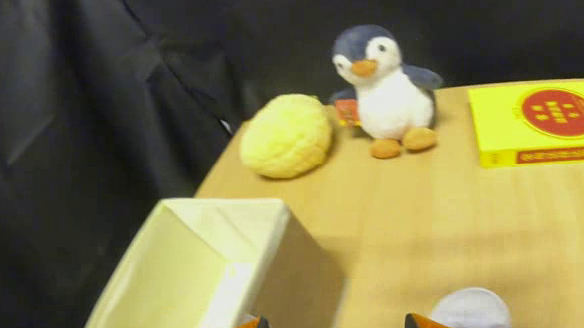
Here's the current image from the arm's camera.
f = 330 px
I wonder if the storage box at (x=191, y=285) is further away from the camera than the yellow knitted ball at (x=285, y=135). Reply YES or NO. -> NO
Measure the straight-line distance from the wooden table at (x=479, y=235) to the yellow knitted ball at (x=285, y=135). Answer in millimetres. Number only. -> 325
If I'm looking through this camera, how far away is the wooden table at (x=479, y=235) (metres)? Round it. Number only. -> 0.32
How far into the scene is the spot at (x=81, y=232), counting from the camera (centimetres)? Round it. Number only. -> 78
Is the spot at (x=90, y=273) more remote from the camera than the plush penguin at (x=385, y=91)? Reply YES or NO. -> YES
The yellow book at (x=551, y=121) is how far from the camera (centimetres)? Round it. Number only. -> 35
